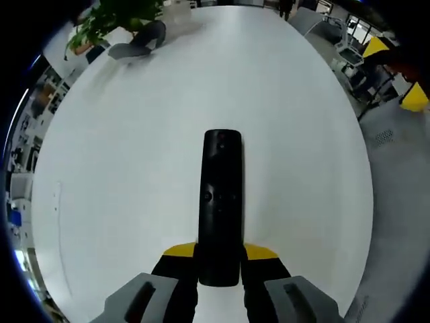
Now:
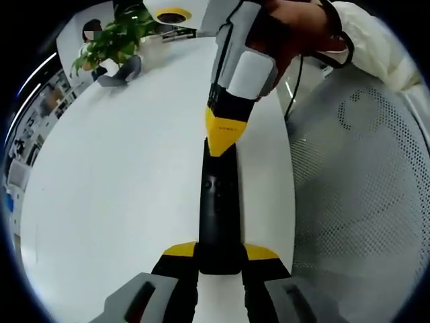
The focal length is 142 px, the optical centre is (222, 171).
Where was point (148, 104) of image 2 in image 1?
[215, 82]
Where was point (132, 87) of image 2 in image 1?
[163, 57]
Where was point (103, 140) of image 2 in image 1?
[153, 136]
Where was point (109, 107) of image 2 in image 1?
[137, 84]
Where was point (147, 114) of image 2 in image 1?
[224, 97]
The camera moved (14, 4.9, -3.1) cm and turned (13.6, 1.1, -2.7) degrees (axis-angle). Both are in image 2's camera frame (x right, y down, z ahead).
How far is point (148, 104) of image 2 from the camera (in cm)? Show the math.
Match in image 1: (215, 82)
Lens distortion: too large to triangulate
Depth ~ 23.7 cm
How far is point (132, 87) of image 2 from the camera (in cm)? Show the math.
Match in image 1: (163, 57)
Lens distortion: too large to triangulate
Depth ~ 30.0 cm
